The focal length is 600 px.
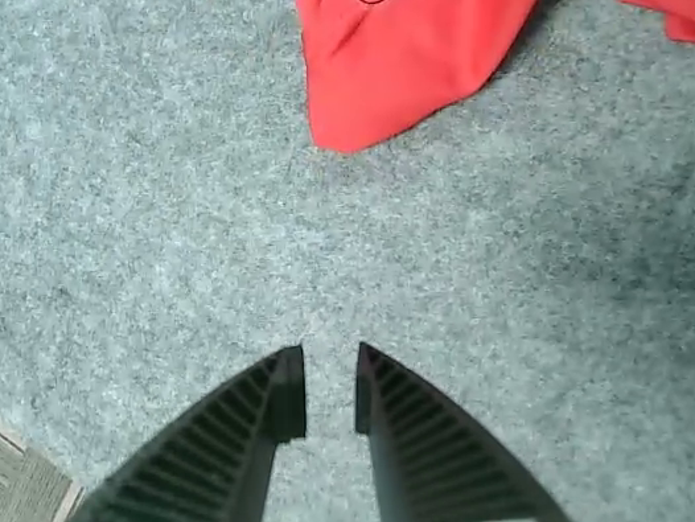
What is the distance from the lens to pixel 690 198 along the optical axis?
0.213 metres

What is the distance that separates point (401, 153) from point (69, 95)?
16.1 cm

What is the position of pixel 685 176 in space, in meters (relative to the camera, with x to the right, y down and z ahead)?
(0.119, -0.030, 0.214)

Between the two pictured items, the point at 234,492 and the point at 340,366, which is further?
the point at 340,366

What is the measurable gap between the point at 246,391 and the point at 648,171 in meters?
0.172

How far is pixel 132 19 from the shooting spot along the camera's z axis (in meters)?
0.271

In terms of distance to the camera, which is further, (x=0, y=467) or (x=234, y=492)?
(x=0, y=467)

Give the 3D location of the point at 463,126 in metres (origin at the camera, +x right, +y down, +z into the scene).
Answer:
(0.045, -0.052, 0.233)

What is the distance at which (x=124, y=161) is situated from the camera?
0.272 metres

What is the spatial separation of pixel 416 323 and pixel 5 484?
51.02 inches

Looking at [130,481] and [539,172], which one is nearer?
[130,481]

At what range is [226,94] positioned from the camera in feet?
0.851

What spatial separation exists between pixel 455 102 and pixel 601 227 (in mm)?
71

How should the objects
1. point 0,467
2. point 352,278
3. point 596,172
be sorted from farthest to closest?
point 0,467
point 352,278
point 596,172

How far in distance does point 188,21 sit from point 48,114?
83 millimetres

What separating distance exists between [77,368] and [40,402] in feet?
0.087

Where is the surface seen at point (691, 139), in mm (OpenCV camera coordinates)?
(121, -43, 213)

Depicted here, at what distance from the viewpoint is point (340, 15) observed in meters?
0.226

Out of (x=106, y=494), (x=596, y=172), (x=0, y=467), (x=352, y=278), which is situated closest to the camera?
(x=106, y=494)

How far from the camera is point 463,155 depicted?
0.233m

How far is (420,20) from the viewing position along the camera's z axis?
221mm

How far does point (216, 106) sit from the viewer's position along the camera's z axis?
0.855 ft

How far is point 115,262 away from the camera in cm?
27.4
